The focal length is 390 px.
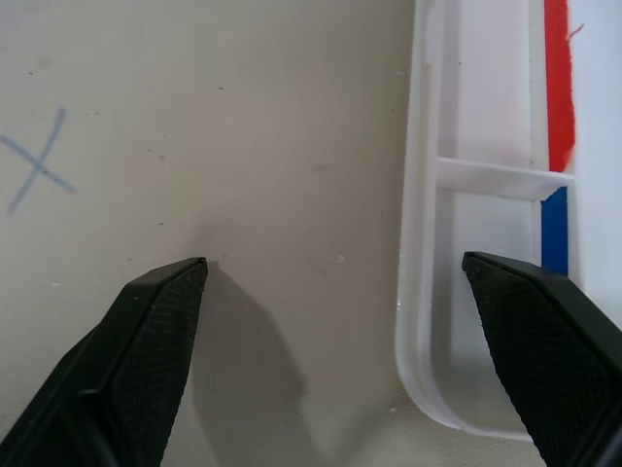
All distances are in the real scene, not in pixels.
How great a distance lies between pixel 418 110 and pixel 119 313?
84 mm

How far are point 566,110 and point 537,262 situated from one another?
1.77 inches

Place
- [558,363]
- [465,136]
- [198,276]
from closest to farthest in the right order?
[558,363]
[198,276]
[465,136]

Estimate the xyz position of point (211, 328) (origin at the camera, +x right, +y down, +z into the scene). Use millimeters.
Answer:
(-25, 25, 99)

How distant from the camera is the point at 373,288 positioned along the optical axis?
0.102 meters

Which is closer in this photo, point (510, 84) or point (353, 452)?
point (353, 452)

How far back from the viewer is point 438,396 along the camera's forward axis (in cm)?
8.7

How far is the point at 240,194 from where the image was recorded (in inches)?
4.29

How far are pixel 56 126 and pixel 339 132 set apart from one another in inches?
3.32

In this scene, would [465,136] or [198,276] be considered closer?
[198,276]

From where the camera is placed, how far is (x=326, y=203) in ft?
0.356

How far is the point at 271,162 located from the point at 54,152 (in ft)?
0.208

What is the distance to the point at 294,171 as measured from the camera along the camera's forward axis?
0.363ft

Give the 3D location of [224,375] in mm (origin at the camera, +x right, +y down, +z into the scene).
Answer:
(-21, 36, 96)

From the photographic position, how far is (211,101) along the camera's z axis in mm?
116

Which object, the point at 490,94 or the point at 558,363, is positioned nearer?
the point at 558,363

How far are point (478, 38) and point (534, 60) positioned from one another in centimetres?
1.9

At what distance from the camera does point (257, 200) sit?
109mm

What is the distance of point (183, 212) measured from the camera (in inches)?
4.23

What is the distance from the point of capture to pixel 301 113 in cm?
11.5

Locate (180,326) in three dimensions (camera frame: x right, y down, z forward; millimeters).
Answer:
(-27, 20, 82)

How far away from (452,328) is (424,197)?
35 millimetres

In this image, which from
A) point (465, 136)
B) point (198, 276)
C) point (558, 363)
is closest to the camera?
point (558, 363)
